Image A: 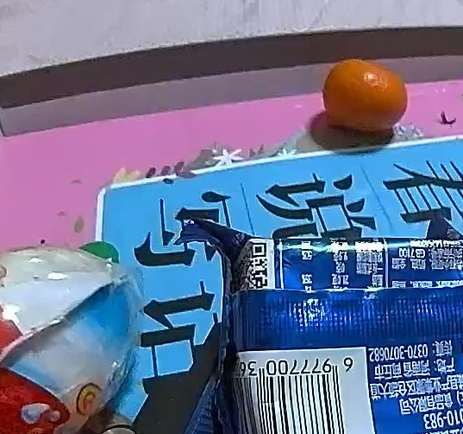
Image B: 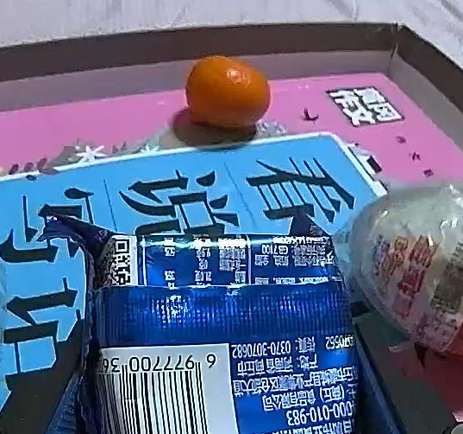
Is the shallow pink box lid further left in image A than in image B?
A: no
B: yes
A
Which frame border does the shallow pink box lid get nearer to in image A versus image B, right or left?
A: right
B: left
A
